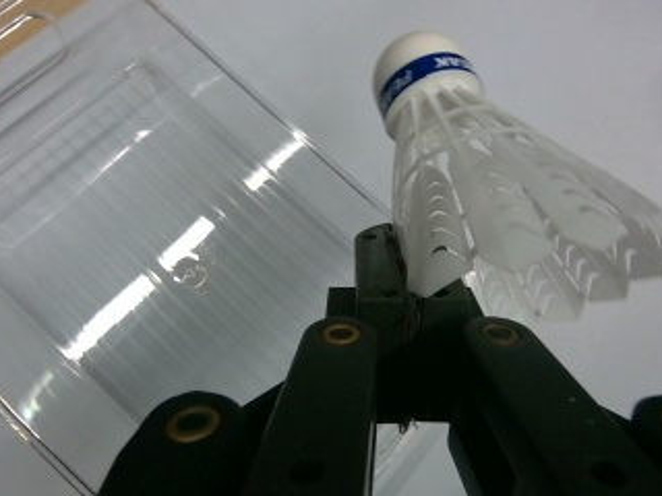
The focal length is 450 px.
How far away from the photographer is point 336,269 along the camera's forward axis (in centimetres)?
26.7

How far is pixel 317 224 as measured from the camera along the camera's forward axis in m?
0.273

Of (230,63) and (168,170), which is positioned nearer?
(168,170)

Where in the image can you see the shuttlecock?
(491, 195)

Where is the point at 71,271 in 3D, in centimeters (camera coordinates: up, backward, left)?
(-1.3, -25.7, 14.5)

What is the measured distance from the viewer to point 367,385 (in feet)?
0.205

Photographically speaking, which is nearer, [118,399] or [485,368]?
[485,368]

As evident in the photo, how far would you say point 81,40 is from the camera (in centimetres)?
28.9

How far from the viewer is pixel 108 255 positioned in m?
0.260

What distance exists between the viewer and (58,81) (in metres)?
0.282

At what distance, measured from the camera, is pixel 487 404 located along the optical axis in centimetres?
6.4

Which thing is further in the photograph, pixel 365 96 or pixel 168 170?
pixel 365 96

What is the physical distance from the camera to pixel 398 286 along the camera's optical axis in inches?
3.59

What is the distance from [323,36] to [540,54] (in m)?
0.156

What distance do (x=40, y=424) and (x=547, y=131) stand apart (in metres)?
0.350

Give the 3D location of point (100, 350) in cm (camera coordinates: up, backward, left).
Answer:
(-5.5, -24.8, 12.4)

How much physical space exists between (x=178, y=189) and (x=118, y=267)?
2.21 inches
